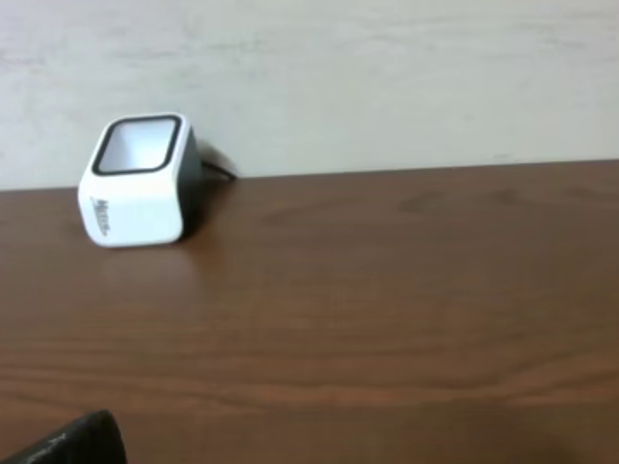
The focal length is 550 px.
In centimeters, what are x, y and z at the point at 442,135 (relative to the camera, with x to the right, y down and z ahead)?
(14.3, -10.3, 57.6)

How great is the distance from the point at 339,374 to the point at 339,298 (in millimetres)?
81

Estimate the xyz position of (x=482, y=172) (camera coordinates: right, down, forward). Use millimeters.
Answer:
(186, -64, 577)

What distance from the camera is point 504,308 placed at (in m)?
0.376

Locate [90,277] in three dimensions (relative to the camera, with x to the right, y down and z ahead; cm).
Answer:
(-18.2, 3.9, 49.7)

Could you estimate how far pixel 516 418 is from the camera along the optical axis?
0.292m

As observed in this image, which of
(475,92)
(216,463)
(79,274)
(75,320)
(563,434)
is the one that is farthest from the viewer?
(475,92)

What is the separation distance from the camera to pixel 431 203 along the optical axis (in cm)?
53.0

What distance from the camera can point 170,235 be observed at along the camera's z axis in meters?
0.519

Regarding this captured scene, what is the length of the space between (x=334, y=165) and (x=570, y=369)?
1.185 feet

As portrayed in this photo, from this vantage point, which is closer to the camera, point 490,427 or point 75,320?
point 490,427

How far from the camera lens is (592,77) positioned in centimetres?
52.2

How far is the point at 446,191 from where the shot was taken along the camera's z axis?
0.548m

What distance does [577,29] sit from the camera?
50.3cm

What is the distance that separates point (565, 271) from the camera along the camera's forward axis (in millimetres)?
403

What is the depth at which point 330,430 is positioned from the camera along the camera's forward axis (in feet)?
1.011

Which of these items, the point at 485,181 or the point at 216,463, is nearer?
the point at 216,463

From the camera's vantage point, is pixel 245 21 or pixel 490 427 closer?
pixel 490 427

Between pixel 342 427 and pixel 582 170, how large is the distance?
40.2 centimetres

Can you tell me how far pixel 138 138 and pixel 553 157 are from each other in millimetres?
421

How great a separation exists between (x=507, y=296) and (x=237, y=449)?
21.3 centimetres

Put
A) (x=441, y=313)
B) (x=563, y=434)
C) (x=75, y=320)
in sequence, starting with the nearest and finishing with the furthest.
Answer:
(x=563, y=434) → (x=441, y=313) → (x=75, y=320)

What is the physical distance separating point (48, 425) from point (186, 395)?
80mm
